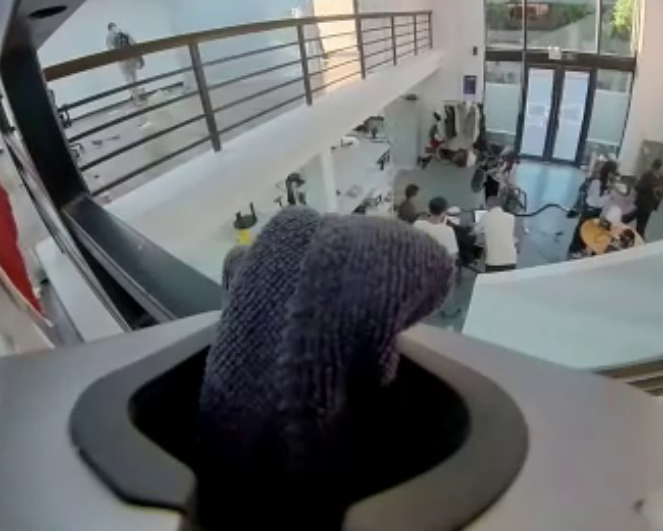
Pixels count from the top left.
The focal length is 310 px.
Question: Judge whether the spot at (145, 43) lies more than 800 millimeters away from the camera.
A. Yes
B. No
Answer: A

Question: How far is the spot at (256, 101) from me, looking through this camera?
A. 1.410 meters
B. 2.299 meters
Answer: B

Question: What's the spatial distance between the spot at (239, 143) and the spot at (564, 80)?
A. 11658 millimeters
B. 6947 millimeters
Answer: B

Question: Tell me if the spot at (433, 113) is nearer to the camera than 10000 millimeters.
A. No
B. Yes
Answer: B

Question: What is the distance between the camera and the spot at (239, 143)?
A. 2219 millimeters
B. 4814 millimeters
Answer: A

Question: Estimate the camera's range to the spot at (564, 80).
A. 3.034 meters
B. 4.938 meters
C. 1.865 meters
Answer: B

